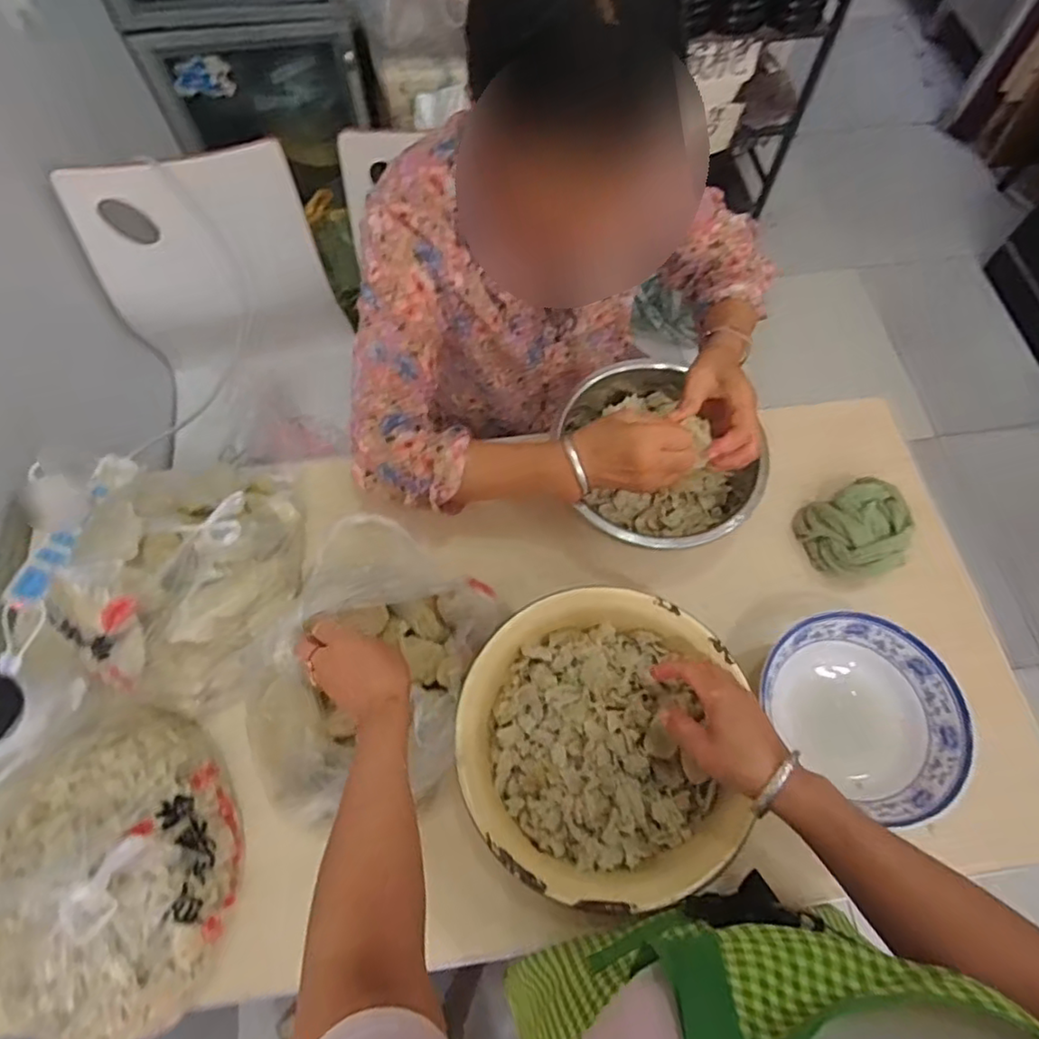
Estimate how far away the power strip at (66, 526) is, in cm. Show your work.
Endpoints: (125, 456), (9, 609)
True span ≈ 22.3 cm
Span in pixels = √((125 − 9)² + (609 − 456)²) = 192 px
Focal length ≈ 620 px
Depth = focal length × true span ÷ span in pixels = 620 × 22.3 ÷ 192 = 72.0 cm
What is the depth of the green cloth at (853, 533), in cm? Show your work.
Endpoints: (791, 527), (913, 527)
True span ≈ 14.4 cm
Span in pixels = 913 − 791 = 122 px
Depth = focal length × true span ÷ span in pixels = 620 × 14.4 ÷ 122 = 73.2 cm
